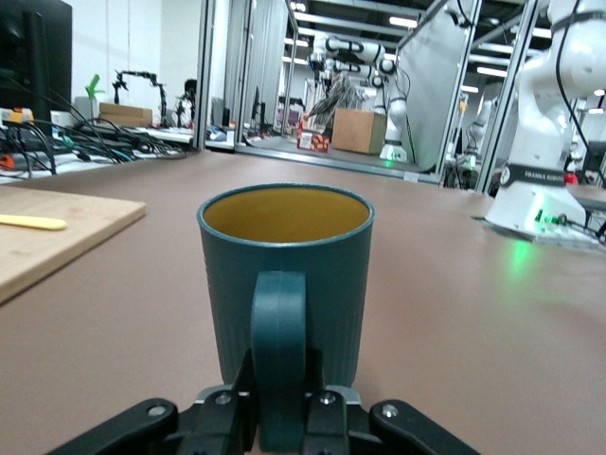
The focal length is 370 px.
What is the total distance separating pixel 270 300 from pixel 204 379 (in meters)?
0.151

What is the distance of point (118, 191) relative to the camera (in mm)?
682

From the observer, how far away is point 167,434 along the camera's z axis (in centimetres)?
10.6

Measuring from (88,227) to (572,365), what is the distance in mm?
506

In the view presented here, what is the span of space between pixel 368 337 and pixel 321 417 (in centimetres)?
21.4

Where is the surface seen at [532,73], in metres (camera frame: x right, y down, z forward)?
(0.477, -0.333, 0.765)

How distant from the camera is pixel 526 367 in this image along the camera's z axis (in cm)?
29.8

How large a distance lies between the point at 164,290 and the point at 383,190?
940 millimetres

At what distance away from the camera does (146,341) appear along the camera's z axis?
0.861 feet

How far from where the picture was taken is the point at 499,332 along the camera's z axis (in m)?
0.353

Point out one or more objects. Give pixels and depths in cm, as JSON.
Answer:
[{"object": "handle", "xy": [280, 355], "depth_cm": 11.3}]

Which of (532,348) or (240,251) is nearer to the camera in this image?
(240,251)

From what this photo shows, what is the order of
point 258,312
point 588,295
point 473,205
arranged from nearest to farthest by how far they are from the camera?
point 258,312
point 588,295
point 473,205

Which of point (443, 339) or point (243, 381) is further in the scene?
point (443, 339)

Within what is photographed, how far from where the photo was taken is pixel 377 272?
1.510ft

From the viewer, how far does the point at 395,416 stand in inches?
4.18

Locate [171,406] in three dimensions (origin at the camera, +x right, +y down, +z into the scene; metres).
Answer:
(-0.042, 0.054, 0.113)

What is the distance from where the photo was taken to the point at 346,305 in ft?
0.470
